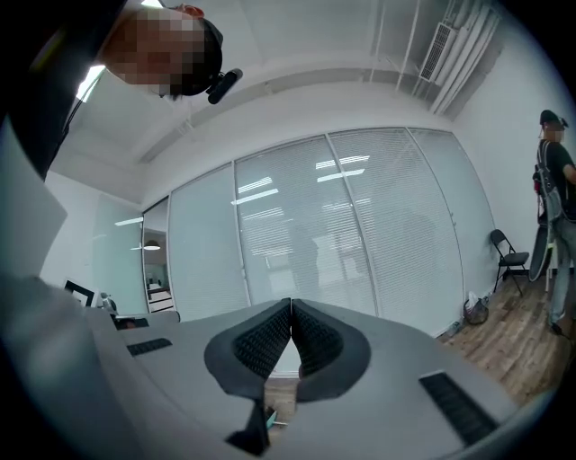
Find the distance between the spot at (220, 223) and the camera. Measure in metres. 1.221 metres
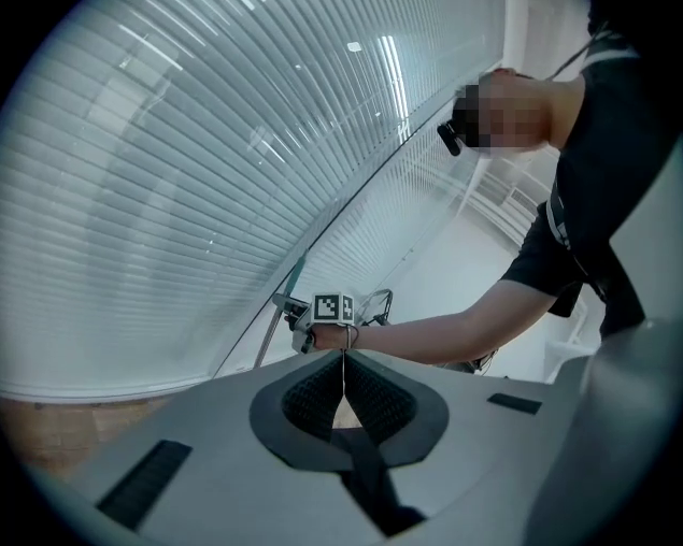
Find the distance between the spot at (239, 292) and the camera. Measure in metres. 0.391 metres
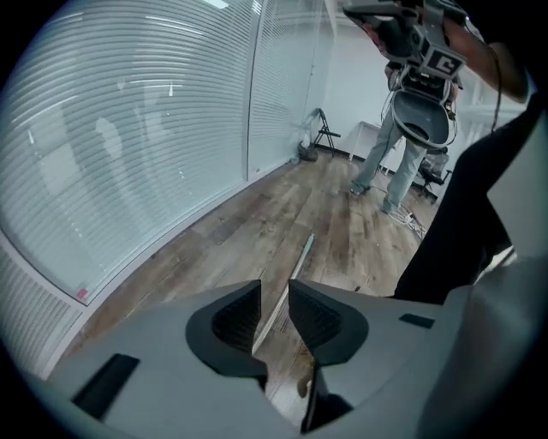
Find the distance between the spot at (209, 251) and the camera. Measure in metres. 0.451 metres
